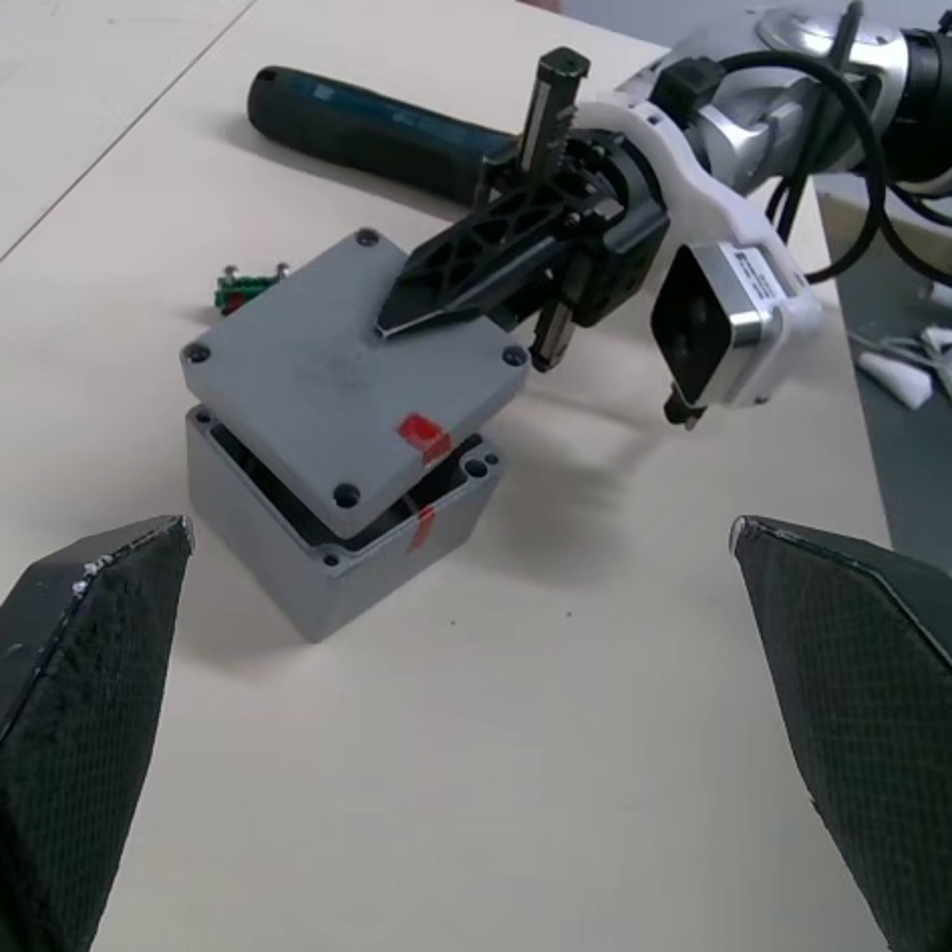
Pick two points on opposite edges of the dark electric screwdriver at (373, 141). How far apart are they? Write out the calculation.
Physical size ≈ 3.6 cm
Edge pixels: (365, 169), (387, 98)
Size in pixels = √((387 − 365)² + (169 − 98)²) = 74 px
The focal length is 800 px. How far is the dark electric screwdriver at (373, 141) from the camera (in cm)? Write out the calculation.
Depth = focal length × physical size / size in pixels = 800 × 3.6 / 74 = 38.9 cm
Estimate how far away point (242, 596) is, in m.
0.25
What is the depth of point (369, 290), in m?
0.24
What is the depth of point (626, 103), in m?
0.27
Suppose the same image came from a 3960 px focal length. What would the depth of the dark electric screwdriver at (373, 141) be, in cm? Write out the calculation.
Depth = focal length × physical size / size in pixels = 3960 × 3.6 / 74 = 192.6 cm
